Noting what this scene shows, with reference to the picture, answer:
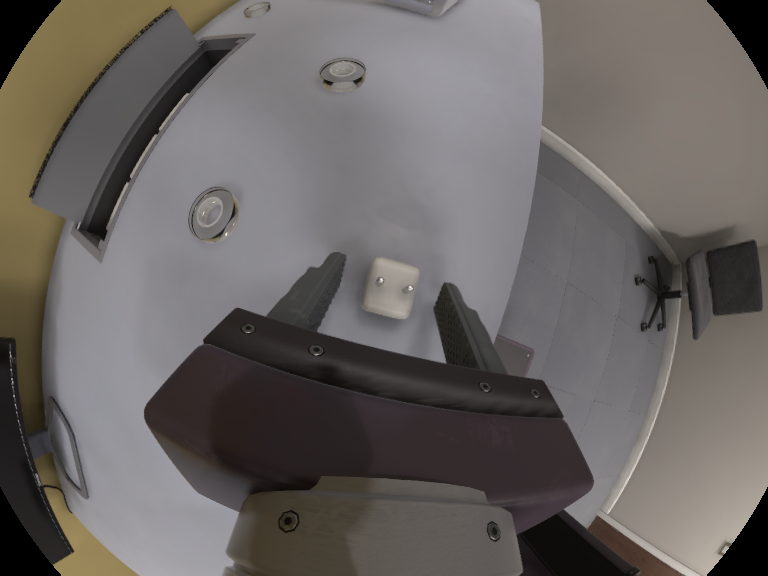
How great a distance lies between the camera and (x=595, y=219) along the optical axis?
1.117 metres

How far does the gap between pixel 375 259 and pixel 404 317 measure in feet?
0.149

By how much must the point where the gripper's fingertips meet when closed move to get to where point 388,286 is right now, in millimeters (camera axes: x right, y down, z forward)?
(-2, 3, -6)

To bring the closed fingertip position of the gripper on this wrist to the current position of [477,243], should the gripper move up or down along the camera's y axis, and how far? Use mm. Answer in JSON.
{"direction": "up", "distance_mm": 37}

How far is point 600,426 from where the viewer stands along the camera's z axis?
1.012 m

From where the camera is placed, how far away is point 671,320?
1122 mm

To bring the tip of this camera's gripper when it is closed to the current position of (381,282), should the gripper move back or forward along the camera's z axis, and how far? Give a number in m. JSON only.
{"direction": "back", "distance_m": 0.025}

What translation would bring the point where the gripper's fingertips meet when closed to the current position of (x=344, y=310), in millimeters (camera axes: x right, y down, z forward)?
(-37, 22, 23)

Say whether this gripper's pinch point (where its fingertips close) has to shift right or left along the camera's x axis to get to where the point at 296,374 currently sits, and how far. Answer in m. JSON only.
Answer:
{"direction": "left", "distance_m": 0.026}

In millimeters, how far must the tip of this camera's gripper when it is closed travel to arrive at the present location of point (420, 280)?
40

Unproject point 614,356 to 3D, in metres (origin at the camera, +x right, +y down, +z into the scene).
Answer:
(1.336, 0.397, 1.055)

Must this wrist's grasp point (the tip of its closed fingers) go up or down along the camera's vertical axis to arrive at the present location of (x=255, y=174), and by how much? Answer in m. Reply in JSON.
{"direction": "up", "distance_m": 0.105}

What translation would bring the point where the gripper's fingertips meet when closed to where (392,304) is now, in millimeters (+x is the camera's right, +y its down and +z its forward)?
(0, 15, -7)

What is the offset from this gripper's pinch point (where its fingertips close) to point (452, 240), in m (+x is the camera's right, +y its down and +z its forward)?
(0.055, -0.038, 0.037)

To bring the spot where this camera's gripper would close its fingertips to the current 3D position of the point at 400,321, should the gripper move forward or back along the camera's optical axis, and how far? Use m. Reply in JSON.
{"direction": "forward", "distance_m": 0.026}

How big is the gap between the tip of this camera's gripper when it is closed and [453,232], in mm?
82

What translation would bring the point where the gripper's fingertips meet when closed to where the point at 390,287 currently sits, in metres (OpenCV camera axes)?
(-0.001, 0.003, -0.006)

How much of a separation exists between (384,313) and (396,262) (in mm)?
37

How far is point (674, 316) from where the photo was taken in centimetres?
110.0

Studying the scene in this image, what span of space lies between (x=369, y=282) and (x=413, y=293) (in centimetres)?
3.2
